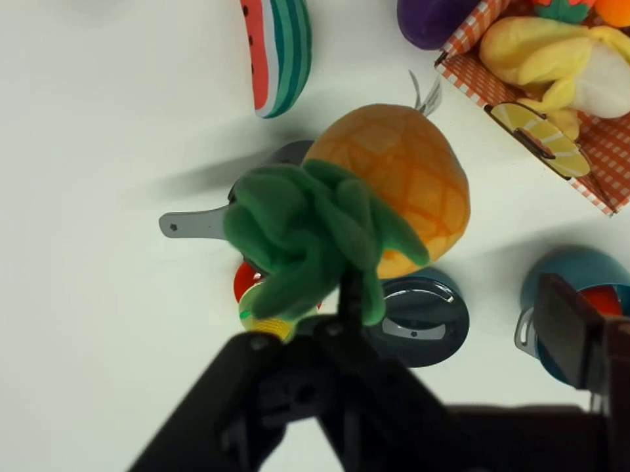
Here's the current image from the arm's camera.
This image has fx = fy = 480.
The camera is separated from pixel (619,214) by 17 inches.
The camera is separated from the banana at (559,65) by 14 inches.
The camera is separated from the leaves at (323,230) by 6 inches.
